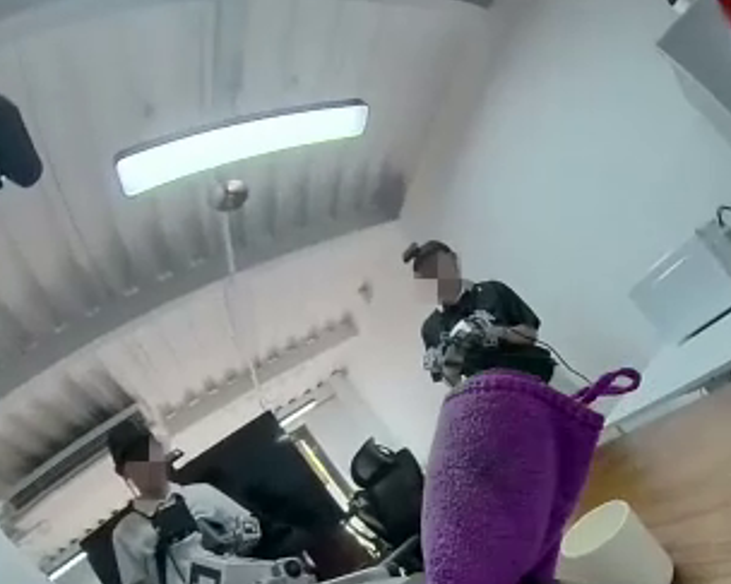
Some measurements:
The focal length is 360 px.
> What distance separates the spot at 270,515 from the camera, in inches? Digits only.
64.9
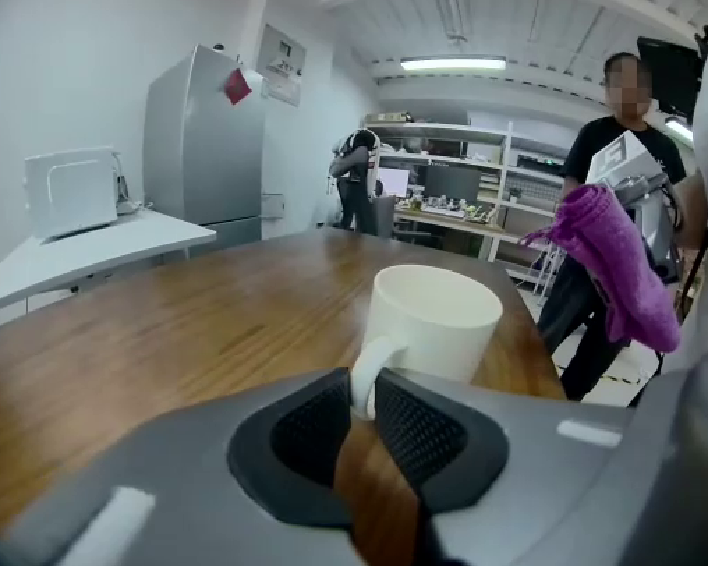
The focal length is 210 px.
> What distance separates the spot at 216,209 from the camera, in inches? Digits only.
35.8
